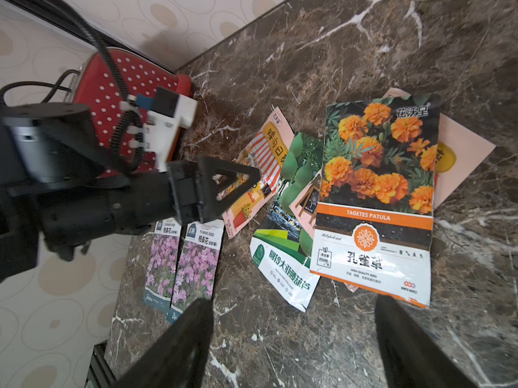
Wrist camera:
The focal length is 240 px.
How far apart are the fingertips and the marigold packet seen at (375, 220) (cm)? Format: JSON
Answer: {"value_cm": 15.3}
